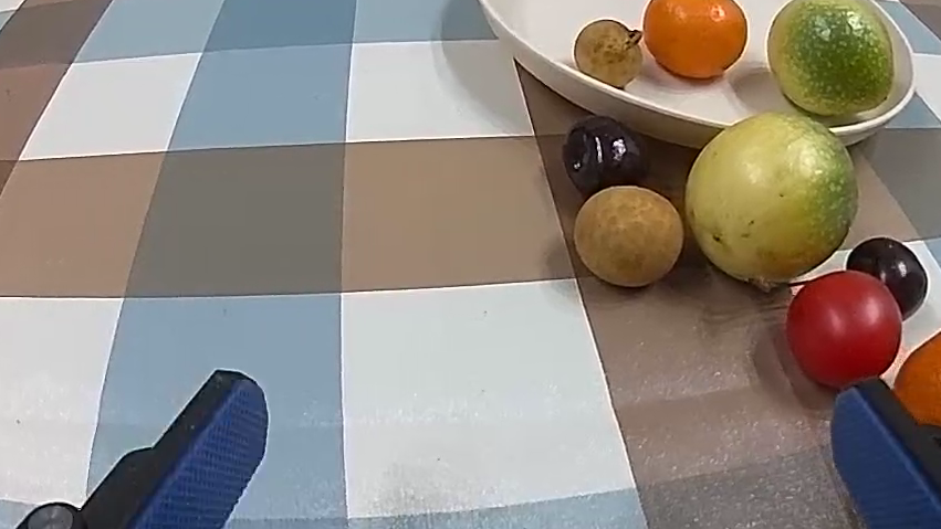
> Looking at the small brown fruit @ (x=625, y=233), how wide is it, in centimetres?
Roughly 3.4 centimetres.
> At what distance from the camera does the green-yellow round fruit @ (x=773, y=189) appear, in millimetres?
Roughly 200 millimetres.
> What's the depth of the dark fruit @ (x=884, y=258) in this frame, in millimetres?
Roughly 215 millimetres.
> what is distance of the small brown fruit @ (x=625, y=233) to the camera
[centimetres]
Roughly 20.8 centimetres.
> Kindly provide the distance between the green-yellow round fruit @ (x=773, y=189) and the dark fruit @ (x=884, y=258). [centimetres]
Roughly 5.6 centimetres.
